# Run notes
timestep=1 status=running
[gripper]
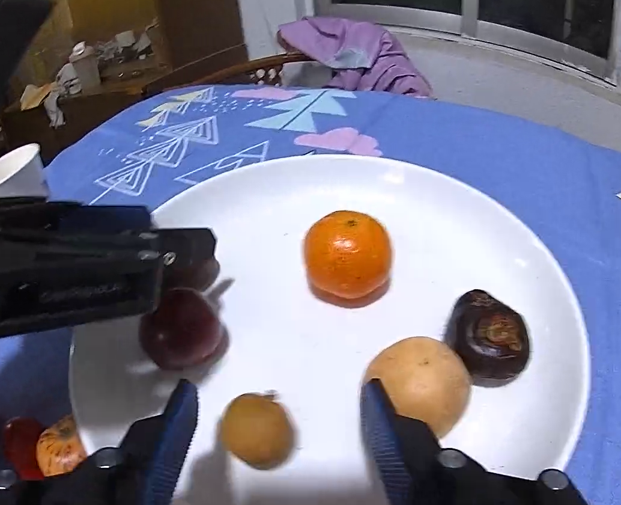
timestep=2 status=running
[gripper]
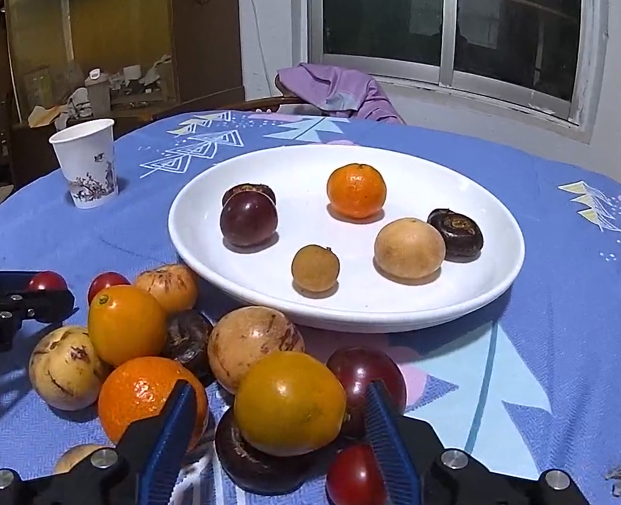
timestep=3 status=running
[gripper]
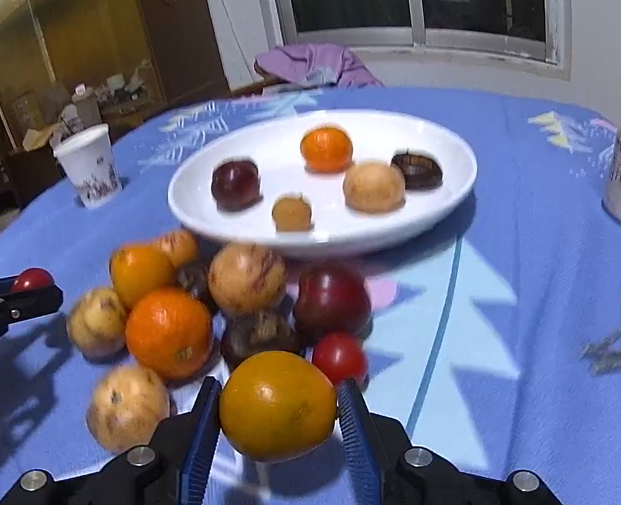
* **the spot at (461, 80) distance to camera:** 47.0 inches
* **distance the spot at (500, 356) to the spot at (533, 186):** 8.3 inches
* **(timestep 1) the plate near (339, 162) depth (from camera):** 10.2 inches
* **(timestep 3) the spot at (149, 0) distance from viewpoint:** 38.0 inches
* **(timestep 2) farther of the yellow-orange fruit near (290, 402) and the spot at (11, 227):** the spot at (11, 227)
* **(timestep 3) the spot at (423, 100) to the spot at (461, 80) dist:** 34.8 inches
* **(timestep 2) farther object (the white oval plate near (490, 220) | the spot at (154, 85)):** the spot at (154, 85)
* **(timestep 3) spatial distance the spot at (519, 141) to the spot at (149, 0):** 48.0 inches
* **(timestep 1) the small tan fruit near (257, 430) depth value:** 4.8 inches
